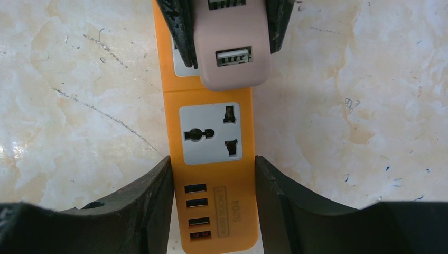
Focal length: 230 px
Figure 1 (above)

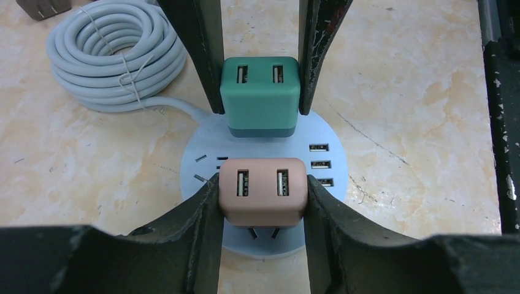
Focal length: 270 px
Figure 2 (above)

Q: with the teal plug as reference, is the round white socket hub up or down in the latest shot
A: Down
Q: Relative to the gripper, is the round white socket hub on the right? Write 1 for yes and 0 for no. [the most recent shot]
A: 0
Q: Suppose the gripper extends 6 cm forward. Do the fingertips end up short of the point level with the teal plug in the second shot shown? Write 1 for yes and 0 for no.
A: 0
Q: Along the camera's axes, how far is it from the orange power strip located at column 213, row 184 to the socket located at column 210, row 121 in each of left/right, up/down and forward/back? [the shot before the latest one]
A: Left by 0.1 cm, then up by 3.6 cm, then back by 0.7 cm
